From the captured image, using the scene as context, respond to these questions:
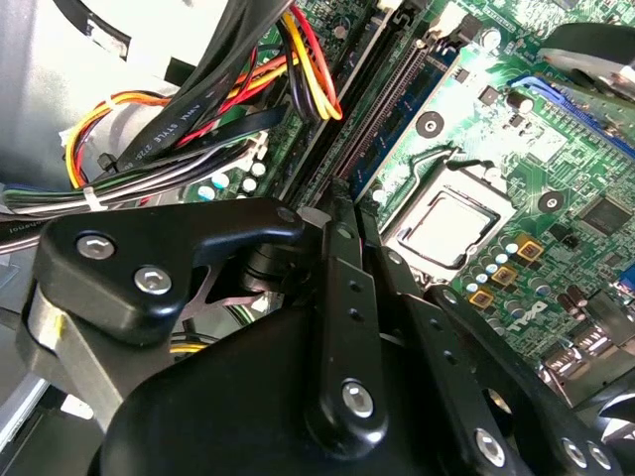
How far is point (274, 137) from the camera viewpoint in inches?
6.49

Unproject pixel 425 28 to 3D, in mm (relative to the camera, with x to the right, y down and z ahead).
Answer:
(39, -75, 141)

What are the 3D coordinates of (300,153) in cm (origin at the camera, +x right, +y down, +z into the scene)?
(-0.6, -3.3, 15.9)

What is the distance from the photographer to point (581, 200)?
18.8 cm

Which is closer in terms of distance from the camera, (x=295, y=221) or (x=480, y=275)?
(x=295, y=221)

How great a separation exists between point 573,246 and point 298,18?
17.6 cm

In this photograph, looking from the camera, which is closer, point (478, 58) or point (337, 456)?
point (337, 456)

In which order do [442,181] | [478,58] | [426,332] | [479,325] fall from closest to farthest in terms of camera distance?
[426,332] → [479,325] → [478,58] → [442,181]

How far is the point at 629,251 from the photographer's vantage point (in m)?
0.204

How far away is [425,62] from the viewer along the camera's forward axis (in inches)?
5.92

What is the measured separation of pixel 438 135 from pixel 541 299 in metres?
0.120

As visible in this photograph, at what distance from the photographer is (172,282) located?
73mm

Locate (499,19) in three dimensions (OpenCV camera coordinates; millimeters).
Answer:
(70, -82, 147)

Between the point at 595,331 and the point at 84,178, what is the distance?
28.4 centimetres

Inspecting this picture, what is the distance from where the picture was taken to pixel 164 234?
0.274 feet

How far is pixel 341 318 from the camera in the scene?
3.19 inches

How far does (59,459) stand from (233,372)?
203 millimetres

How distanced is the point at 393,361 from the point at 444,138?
0.118 m

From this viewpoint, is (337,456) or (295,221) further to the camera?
(295,221)

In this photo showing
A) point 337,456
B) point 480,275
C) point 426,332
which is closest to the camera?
point 337,456

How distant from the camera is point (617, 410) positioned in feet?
0.598

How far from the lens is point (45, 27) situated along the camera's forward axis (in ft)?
0.545
